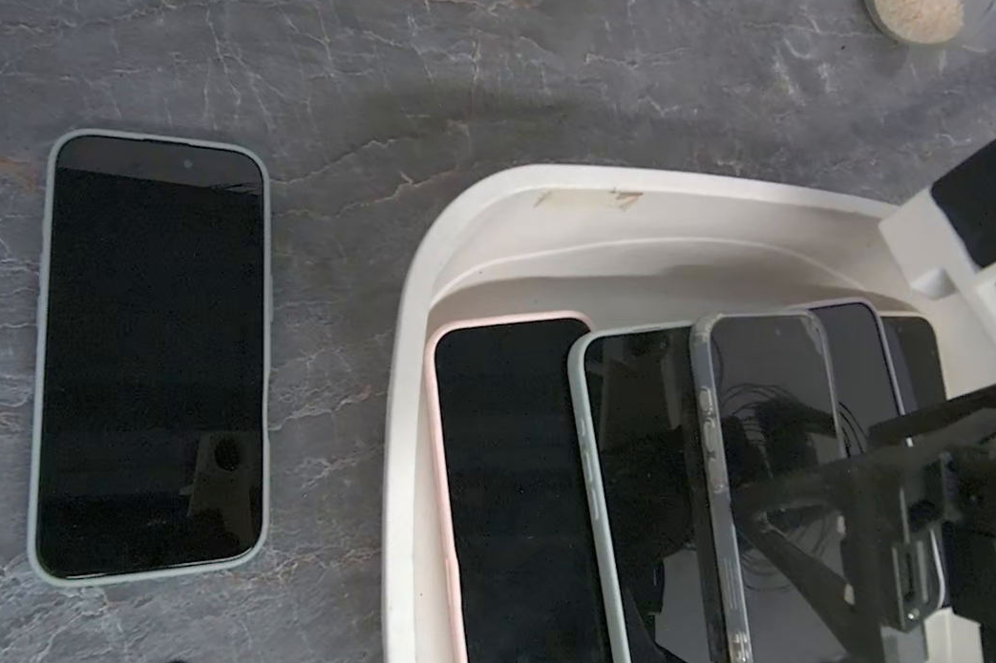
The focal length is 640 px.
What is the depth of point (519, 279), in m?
0.30
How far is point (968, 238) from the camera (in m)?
0.20
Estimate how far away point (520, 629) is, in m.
0.25
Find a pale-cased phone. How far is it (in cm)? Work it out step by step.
Location: (150, 349)
Opposite edges: (148, 577), (153, 136)
Size in the image = sqrt((153 - 148)^2 + (577 - 136)^2) = 441 px
True size: about 15.1 cm
Distance from the camera = focal length * true size / size in the image = 640 * 15.1 / 441 = 21.9 cm
